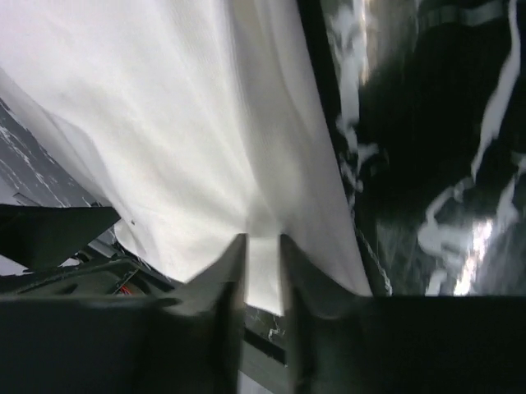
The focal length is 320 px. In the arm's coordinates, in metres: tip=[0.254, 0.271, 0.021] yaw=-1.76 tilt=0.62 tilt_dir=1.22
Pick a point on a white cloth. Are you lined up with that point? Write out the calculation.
White cloth: at (177, 107)
Spot straight below the gripper: (266, 237)
Offset right in the image ≈ -0.047 m
Offset up in the image ≈ 0.052 m
Image right, in the arm's axes = (cos(yaw), sin(yaw)) = (cos(-1.76), sin(-1.76)) = (-0.188, -0.982)
Image up, in the arm's axes = (-sin(yaw), cos(yaw)) = (0.982, -0.188)
Move = offset right · image right + offset up · image up = -0.047 · (-0.188, -0.982) + 0.052 · (0.982, -0.188) = (0.060, 0.036) m
Target = tip + move = (0.254, 0.271) + (0.060, 0.036) = (0.314, 0.307) m
Distance to move = √(0.060² + 0.036²) = 0.070 m
Lined up (within 0.02 m)? 0.070 ≥ 0.02, so no
